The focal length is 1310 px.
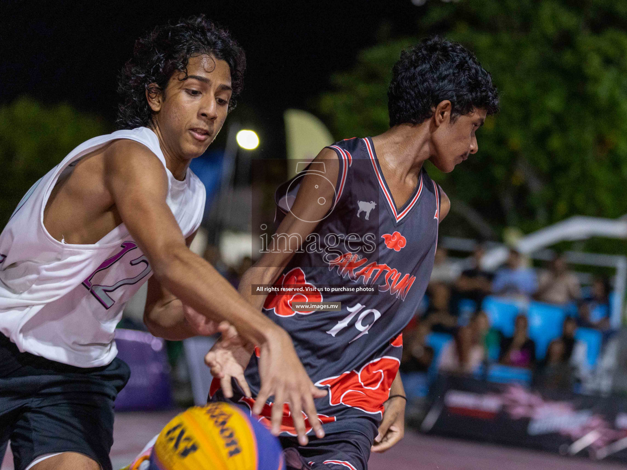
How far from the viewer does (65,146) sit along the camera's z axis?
105 ft

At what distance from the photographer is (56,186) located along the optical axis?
4056mm

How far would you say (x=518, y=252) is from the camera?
1684cm

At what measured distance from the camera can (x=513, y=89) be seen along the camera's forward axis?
26823 millimetres

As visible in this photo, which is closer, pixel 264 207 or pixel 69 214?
pixel 69 214

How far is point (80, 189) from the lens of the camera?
3874mm

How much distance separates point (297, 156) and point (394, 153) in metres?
1.62

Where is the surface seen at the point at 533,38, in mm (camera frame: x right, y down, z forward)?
(4712, -4197, 28041)

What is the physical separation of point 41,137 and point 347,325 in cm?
2510

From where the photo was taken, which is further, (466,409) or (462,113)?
(466,409)

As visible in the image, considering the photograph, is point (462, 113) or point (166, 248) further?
point (462, 113)

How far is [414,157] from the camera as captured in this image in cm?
456

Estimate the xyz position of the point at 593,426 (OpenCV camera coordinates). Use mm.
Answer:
(3059, 2094, 14324)

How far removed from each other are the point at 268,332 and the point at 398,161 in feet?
5.48

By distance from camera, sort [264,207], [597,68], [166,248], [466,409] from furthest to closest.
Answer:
[597,68]
[466,409]
[264,207]
[166,248]

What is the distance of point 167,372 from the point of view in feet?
52.6

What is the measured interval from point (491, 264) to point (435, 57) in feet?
53.2

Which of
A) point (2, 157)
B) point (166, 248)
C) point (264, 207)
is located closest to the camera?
point (166, 248)

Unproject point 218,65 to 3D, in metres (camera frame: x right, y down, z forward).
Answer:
(-0.30, -0.54, 4.20)

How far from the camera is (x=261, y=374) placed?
2986mm

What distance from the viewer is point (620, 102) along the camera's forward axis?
26.7m

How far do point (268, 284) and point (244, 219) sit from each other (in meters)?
9.04

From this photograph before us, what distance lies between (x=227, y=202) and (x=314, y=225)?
44.6 ft
